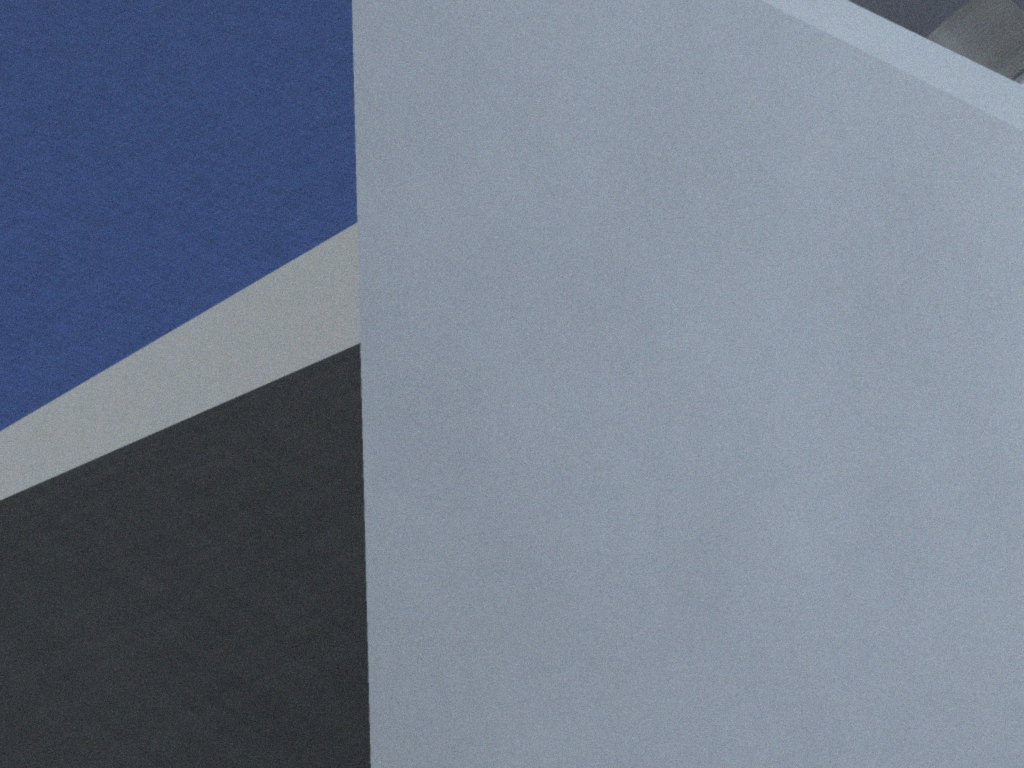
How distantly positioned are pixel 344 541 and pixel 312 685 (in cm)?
5.5

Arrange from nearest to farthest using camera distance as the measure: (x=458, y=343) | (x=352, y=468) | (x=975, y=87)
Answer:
(x=975, y=87)
(x=458, y=343)
(x=352, y=468)

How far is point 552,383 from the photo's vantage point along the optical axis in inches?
18.04

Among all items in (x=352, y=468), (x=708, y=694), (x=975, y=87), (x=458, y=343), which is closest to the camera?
(x=975, y=87)

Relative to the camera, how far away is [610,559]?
45.9 centimetres

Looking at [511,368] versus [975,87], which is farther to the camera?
[511,368]

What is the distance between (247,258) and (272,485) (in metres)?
2.02

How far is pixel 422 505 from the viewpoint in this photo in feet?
1.65

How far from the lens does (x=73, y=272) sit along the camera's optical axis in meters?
2.69

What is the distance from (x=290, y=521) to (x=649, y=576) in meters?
0.25

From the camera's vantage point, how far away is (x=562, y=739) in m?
0.49

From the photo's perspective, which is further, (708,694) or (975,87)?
(708,694)

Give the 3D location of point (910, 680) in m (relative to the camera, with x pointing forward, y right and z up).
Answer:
(0.406, 0.053, -0.039)

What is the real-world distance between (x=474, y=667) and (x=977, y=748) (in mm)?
126

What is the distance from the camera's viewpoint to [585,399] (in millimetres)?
452

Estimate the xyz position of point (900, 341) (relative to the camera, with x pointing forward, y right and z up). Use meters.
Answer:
(0.386, 0.049, 0.005)

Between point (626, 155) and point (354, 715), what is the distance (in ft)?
0.76

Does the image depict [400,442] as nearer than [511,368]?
No

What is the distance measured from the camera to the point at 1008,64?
44.2 cm

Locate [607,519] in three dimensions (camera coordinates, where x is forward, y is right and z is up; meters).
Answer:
(0.457, 0.014, -0.020)

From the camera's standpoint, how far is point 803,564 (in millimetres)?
418

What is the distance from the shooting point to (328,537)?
0.69 m

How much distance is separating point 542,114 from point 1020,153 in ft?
0.33
